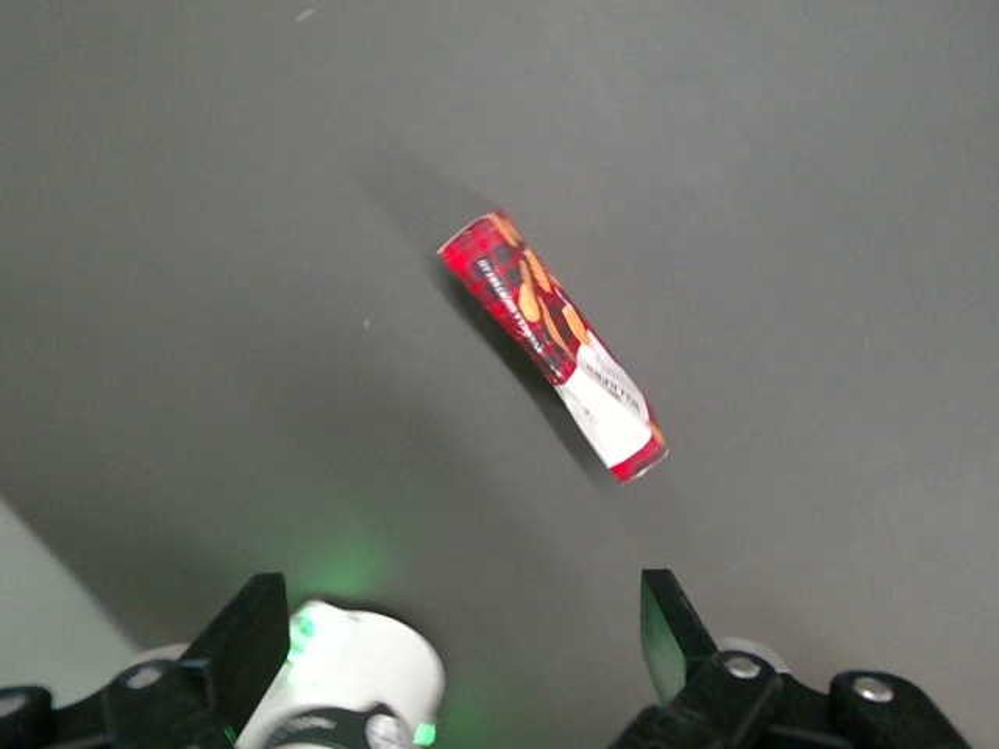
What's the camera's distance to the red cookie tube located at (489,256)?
0.400 m
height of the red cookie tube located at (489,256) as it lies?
0.112 m
